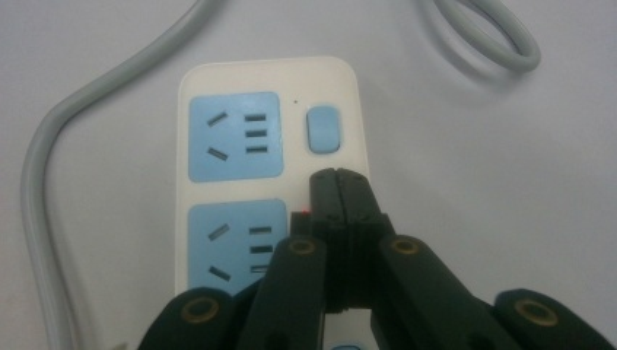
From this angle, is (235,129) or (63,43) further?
(63,43)

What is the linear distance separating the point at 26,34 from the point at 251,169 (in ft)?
0.48

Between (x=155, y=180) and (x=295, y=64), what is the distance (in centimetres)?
8.0

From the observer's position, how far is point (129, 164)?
143 millimetres

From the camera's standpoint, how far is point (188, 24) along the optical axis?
15.5 cm

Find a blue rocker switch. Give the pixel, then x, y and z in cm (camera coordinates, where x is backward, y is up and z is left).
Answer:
(324, 130), at (-11.7, 1.6, -0.6)

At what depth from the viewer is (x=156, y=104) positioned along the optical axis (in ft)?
0.49

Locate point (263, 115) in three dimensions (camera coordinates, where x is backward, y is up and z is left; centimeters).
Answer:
(-11.9, 2.2, 1.7)

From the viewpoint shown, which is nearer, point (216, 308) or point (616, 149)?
point (216, 308)

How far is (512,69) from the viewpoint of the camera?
0.15 metres

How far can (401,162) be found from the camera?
0.15 metres

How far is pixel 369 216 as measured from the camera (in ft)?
0.26

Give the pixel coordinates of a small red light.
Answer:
(305, 212)

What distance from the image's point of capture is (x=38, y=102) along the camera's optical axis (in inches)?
5.85

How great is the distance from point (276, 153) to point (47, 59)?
132 mm

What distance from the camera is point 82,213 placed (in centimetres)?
13.7

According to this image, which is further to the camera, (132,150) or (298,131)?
(132,150)

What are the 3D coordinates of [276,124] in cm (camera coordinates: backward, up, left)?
(-11.8, 1.9, 1.2)
